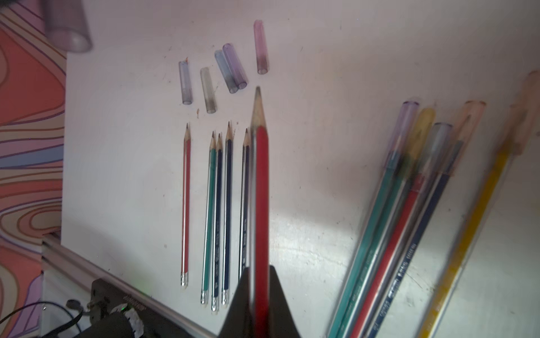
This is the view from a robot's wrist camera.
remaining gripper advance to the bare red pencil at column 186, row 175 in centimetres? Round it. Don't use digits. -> fourteen centimetres
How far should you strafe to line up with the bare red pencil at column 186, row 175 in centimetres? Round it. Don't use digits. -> left by nine centimetres
